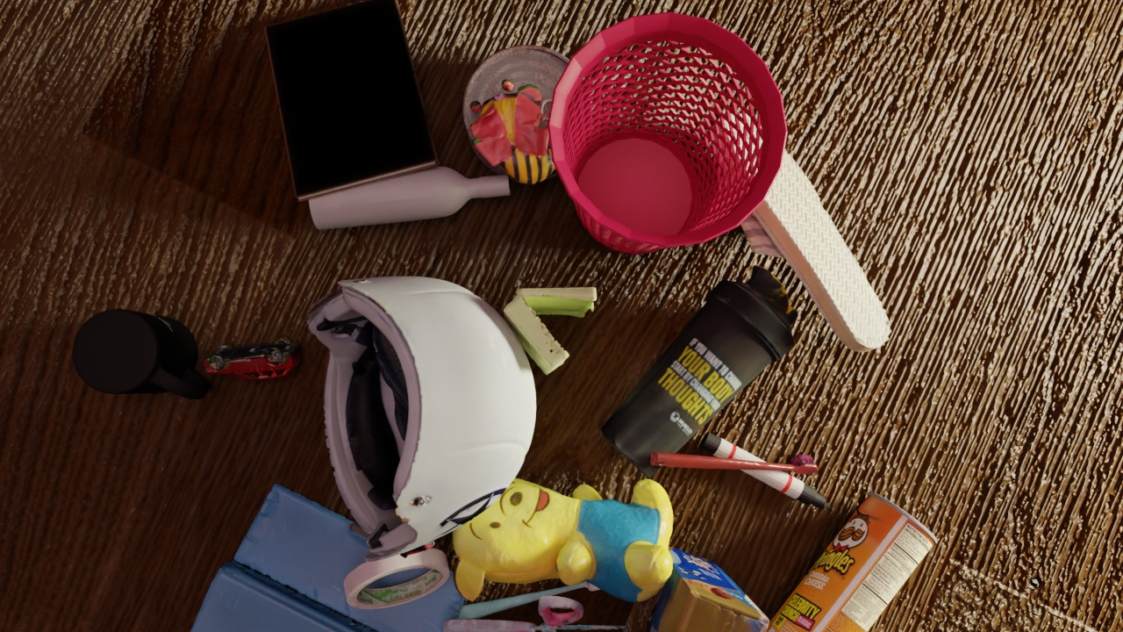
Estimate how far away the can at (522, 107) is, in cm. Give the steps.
Opposite edges: (522, 46), (522, 183)
True size parallel to the image plane ≈ 14.1 cm
Size in pixels = 183 − 46 = 137 px
Focal length ≈ 810 px
Depth = focal length × true size ÷ size in pixels = 810 × 14.1 ÷ 137 = 83.4 cm
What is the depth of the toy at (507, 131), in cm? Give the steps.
Opposite edges: (512, 81), (512, 178)
True size parallel to the image plane ≈ 9.4 cm
Size in pixels = 178 − 81 = 97 px
Depth = focal length × true size ÷ size in pixels = 810 × 9.4 ÷ 97 = 78.5 cm
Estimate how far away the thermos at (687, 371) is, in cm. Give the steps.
Opposite edges: (613, 445), (784, 289)
True size parallel to the image plane ≈ 22.7 cm
Size in pixels = √((784 − 613)² + (445 − 289)²) = 231 px
Depth = focal length × true size ÷ size in pixels = 810 × 22.7 ÷ 231 = 79.6 cm
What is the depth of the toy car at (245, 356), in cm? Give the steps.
Opposite edges: (202, 365), (300, 353)
True size parallel to the image plane ≈ 9.8 cm
Size in pixels = √((300 − 202)² + (365 − 353)²) = 99 px
Depth = focal length × true size ÷ size in pixels = 810 × 9.8 ÷ 99 = 80.2 cm
